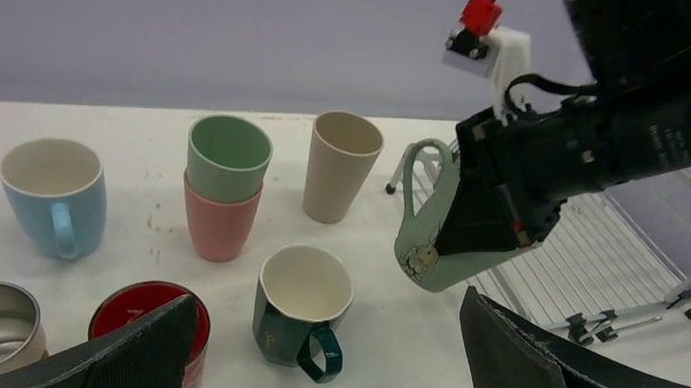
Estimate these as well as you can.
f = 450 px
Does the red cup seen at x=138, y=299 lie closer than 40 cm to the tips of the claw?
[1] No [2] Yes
[2] Yes
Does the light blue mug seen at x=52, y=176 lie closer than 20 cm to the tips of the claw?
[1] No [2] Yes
[1] No
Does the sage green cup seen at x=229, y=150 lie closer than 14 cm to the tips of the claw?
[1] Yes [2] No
[2] No
